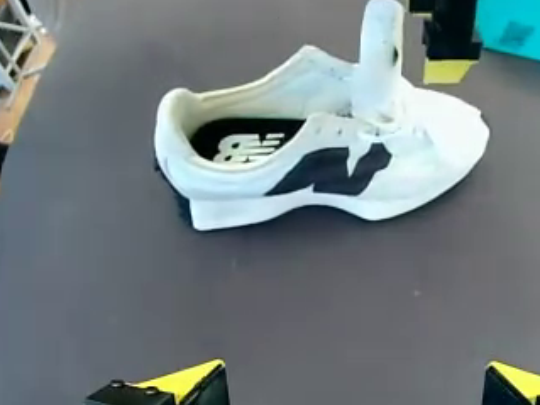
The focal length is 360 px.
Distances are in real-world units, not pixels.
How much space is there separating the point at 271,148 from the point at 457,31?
186mm

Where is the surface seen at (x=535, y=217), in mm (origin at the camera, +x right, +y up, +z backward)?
(269, -10, -291)

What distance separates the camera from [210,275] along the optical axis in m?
0.302

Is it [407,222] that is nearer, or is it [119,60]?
[407,222]

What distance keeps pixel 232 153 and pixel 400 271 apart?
0.576ft

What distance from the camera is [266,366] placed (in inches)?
10.49

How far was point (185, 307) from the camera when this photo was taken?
29.3cm

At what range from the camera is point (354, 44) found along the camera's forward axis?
39.9 cm

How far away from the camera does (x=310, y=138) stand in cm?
23.0

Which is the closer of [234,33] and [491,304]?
[491,304]

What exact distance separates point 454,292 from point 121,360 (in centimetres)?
30.5

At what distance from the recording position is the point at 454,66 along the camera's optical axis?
16.7cm

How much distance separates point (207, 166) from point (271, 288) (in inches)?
4.55

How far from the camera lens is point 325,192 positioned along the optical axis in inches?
11.04

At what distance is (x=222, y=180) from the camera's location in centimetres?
25.0

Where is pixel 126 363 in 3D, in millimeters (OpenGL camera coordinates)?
(-136, -135, -278)

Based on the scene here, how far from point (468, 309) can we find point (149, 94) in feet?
1.337

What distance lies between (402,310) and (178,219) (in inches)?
8.49

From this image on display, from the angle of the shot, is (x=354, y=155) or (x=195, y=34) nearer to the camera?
(x=354, y=155)

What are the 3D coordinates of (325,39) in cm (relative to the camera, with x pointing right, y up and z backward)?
(5.9, 20.2, -40.6)

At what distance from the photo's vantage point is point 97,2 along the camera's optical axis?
0.511 metres

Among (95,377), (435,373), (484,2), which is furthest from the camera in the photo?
(484,2)

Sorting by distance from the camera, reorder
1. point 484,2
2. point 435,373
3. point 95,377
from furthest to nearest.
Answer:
point 484,2 > point 95,377 > point 435,373
